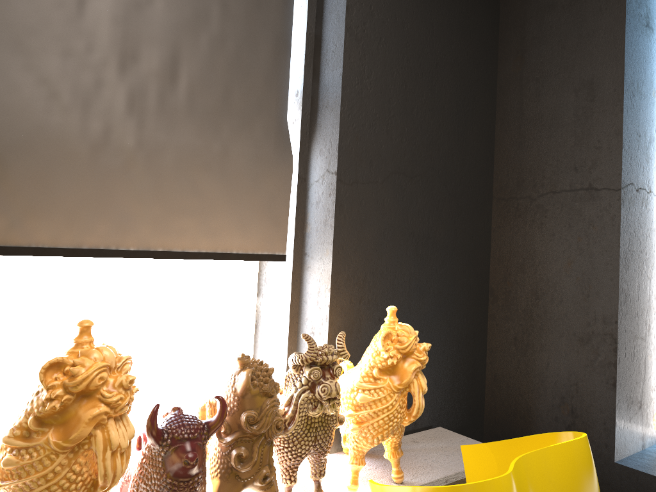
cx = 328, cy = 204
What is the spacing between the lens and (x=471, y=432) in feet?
9.70

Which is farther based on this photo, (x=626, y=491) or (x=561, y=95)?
(x=561, y=95)

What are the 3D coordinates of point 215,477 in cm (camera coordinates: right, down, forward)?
(-33, 79, 164)

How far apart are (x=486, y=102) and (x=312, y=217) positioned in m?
1.24

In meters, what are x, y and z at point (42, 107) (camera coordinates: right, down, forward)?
(-0.95, -0.33, 1.89)

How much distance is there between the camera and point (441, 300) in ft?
9.25

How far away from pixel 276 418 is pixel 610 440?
1690 mm

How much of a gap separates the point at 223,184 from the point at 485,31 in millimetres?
1718

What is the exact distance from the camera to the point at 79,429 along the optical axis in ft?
4.18

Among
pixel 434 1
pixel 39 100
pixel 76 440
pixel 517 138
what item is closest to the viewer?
pixel 76 440

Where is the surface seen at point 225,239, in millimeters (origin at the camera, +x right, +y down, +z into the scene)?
(-418, 140, 2317)

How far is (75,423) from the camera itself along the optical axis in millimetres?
1289

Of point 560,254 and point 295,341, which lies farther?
point 560,254

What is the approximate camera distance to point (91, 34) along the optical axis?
2.00m

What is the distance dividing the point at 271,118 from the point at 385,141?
531 mm

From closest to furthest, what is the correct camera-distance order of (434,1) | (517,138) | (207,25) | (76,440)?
(76,440), (207,25), (434,1), (517,138)

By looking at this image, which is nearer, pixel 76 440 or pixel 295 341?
pixel 76 440

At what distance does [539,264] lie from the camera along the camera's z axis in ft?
9.35

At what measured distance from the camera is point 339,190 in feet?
7.92

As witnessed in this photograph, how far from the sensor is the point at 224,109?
2.32 metres

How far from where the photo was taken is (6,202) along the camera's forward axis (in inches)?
71.7

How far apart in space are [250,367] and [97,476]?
48cm

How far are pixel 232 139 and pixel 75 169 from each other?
63 centimetres
